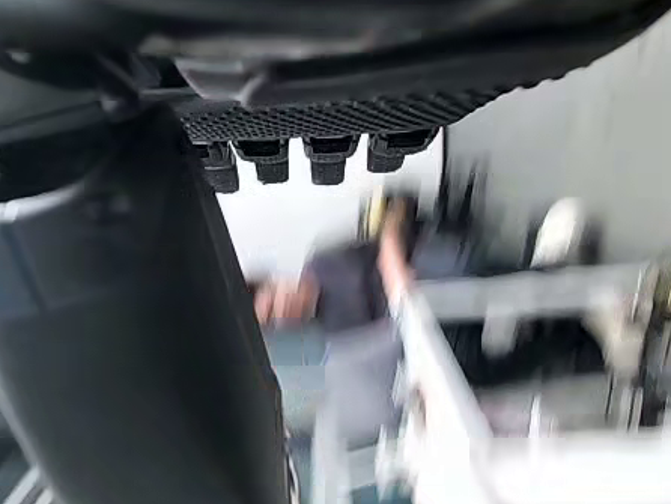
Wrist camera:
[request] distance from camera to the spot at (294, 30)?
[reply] about 4.6 centimetres
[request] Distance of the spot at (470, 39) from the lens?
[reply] about 5.0 centimetres
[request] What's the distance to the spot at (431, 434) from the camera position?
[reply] about 101.1 centimetres
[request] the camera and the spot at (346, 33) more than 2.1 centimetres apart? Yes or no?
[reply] yes
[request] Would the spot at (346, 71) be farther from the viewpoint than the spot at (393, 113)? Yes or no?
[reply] no
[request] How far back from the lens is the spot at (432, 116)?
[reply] about 8.9 centimetres
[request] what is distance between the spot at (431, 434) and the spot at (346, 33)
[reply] about 107.3 centimetres
